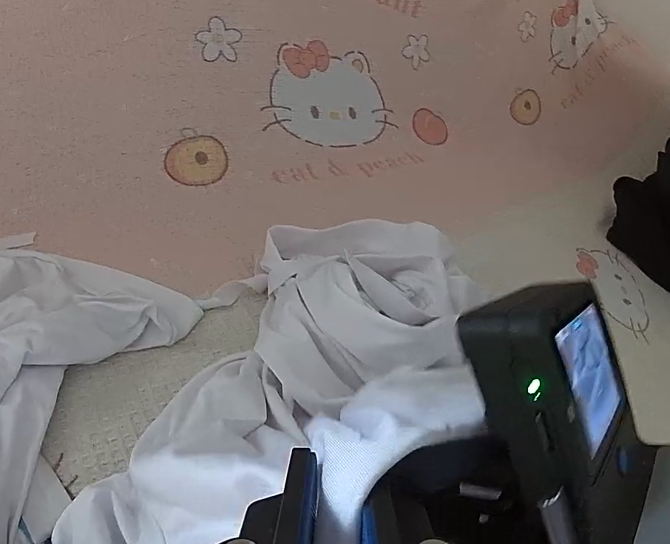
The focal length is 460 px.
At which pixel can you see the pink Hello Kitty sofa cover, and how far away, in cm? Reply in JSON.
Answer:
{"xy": [103, 82], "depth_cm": 40.2}

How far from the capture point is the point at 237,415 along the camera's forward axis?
216mm

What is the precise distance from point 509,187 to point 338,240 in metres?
0.330

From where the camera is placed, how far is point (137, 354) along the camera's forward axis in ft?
0.949

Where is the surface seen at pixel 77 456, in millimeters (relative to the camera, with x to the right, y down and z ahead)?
(-155, 104, 223)

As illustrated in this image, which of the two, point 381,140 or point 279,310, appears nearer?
point 279,310

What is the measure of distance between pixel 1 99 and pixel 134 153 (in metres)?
0.169

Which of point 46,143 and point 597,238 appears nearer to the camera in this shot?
point 46,143

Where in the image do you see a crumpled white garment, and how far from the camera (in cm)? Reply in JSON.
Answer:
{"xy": [361, 324], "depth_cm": 25.3}

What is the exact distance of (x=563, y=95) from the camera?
2.291 feet

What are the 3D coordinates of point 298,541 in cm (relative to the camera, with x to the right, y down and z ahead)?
(-0.7, 5.1, 7.6)

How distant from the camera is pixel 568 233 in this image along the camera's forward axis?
51.2 centimetres

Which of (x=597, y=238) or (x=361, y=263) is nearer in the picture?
(x=361, y=263)

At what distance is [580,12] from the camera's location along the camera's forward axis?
647mm

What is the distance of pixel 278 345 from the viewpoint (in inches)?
10.23

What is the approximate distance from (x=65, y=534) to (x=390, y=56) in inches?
24.89

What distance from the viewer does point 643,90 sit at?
1.904ft

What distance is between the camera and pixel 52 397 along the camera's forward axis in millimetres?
235

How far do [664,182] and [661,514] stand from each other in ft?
1.490
